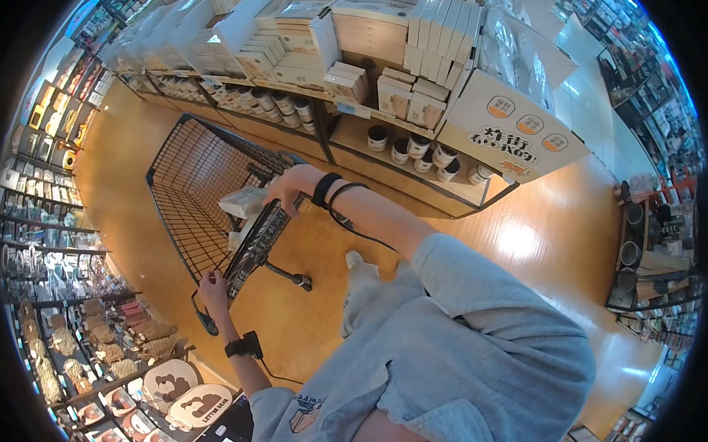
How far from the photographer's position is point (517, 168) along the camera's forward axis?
2.246 ft

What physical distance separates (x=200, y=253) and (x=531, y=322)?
97.7 cm

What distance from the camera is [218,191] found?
119.6cm

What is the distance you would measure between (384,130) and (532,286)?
5.203 feet

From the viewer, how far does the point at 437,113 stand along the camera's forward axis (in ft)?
2.066

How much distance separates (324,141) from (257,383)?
3.694 ft

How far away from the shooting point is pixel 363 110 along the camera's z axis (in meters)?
0.803

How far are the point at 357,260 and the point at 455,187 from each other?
715 mm

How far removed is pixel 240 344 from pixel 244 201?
25.80 inches

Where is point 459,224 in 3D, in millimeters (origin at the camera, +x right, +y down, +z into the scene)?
(710, 22, 1481)

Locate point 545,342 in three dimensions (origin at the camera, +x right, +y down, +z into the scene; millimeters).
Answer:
(164, 104, 131)

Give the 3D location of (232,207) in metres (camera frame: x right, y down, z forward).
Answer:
(-0.540, -0.059, 0.947)

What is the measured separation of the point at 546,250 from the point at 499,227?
53.1cm

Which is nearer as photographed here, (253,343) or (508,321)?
(508,321)

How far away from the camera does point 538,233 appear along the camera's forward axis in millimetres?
1413

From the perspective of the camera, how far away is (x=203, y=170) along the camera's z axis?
1.181m

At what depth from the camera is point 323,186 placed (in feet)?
1.319

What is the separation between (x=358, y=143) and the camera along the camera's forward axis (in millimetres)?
1165

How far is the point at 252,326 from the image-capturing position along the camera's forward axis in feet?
5.385
